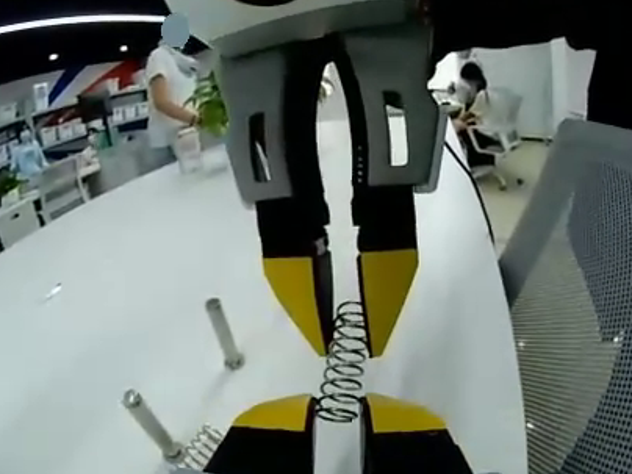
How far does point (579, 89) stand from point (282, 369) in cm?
451.3

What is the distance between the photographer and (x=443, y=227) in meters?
0.40

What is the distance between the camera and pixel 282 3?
0.07m

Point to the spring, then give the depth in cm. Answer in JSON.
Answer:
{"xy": [344, 362], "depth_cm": 13.2}

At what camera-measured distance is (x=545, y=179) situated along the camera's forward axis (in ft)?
0.89

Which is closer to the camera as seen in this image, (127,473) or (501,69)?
(127,473)

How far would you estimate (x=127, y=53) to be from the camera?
14.632 feet

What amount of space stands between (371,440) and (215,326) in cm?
16.7

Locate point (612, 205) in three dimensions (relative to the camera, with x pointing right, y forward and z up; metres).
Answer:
(0.225, 0.177, 0.025)

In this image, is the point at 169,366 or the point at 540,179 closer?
the point at 169,366

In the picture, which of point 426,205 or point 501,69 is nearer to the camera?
point 426,205

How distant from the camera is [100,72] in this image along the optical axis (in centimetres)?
430.0

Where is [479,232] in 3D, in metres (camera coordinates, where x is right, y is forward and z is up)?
(0.202, 0.376, 0.006)

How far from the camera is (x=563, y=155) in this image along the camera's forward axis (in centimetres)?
24.1

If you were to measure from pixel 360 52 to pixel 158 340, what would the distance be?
0.925 feet

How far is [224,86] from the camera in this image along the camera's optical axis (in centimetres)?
11.9

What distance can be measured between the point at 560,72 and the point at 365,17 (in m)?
4.75

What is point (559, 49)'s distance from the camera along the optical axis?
2899 millimetres
